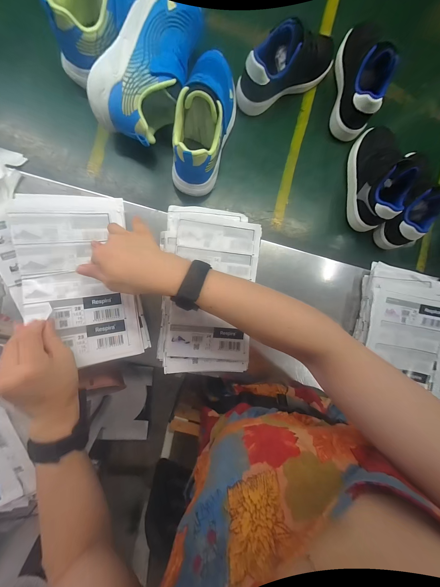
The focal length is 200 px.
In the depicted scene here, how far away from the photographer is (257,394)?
377mm

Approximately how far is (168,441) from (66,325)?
0.44 meters

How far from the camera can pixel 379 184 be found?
356 mm

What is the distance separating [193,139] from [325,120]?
0.934 ft

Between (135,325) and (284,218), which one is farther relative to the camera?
(284,218)

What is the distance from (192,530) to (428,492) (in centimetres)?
19.0

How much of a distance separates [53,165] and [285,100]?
449 millimetres

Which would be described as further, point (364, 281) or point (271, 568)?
point (364, 281)

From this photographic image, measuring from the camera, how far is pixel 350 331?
0.41 meters

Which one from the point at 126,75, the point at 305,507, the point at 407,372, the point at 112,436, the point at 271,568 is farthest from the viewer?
the point at 112,436

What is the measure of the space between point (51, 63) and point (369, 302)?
0.70 metres

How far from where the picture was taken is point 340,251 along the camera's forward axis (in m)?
0.43

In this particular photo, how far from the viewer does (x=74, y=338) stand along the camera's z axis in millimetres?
301

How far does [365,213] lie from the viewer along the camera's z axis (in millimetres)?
384

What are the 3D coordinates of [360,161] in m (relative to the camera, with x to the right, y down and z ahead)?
(0.269, -0.252, 0.389)

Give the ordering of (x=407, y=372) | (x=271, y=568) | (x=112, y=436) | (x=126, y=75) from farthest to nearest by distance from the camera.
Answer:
(x=112, y=436)
(x=407, y=372)
(x=126, y=75)
(x=271, y=568)

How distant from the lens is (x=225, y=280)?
0.24 meters

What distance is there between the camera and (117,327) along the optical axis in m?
0.32

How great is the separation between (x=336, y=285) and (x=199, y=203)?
319mm

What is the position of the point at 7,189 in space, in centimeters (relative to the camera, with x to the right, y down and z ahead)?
(-32.6, -16.0, 31.0)

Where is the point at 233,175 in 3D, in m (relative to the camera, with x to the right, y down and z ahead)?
(0.026, -0.229, 0.395)

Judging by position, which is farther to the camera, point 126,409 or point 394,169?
point 126,409

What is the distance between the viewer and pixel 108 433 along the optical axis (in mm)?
895
